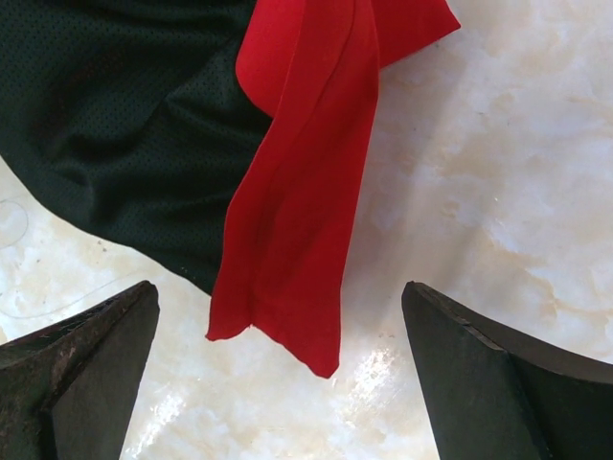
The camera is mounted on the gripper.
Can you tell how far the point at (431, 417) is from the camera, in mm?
About 124 millimeters.
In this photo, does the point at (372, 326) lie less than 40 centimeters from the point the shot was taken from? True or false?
True.
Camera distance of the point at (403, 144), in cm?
About 20.2 centimeters.
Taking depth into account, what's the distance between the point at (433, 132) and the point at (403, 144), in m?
About 0.015 meters.
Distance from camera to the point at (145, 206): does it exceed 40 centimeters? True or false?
False.
